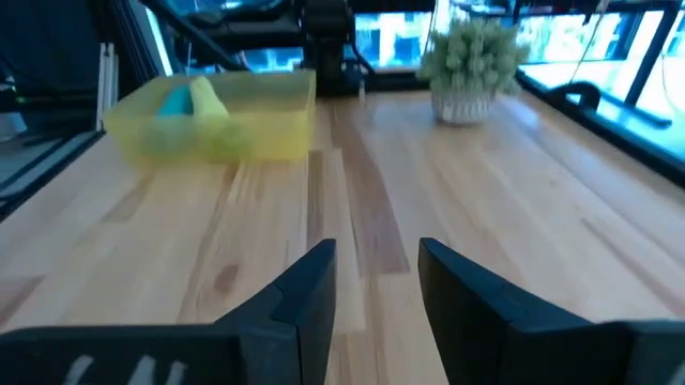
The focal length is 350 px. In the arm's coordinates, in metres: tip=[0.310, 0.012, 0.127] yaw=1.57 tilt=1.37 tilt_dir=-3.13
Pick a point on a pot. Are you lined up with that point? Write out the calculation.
Pot: pixel (470, 64)
Spot straight below the gripper: below the image
Gap right in the image ≈ 0.152 m
Gap up in the image ≈ 0.394 m
Image right, in the arm's axes = (cos(yaw), sin(yaw)) = (cos(1.57), sin(1.57)) = (0.001, 1.000)
Image up, in the arm's axes = (-sin(yaw), cos(yaw)) = (-1.000, 0.001)
Move = gap right · image right + gap up · image up = 0.152 · (0.001, 1.000) + 0.394 · (-1.000, 0.001) = (-0.394, 0.152) m
Target = tip + move = (0.310, 0.012) + (-0.394, 0.152) = (-0.084, 0.164) m
Length of the move = √((-0.394)² + 0.152²) = 0.422 m
Lined up (within 0.02 m)? 0.422 ≥ 0.02, so no
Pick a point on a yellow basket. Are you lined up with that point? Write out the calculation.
Yellow basket: pixel (257, 127)
Spot straight below the gripper: below the image
Gap right in the image ≈ -0.120 m
Gap up in the image ≈ 0.317 m
Image right, in the arm's axes = (cos(yaw), sin(yaw)) = (cos(1.57), sin(1.57)) = (0.001, 1.000)
Image up, in the arm's axes = (-sin(yaw), cos(yaw)) = (-1.000, 0.001)
Move = gap right · image right + gap up · image up = -0.120 · (0.001, 1.000) + 0.317 · (-1.000, 0.001) = (-0.317, -0.120) m
Target = tip + move = (0.310, 0.012) + (-0.317, -0.120) = (-0.007, -0.108) m
Length of the move = √((-0.317)² + (-0.120)²) = 0.339 m
Lined up (within 0.02 m)? 0.339 ≥ 0.02, so no
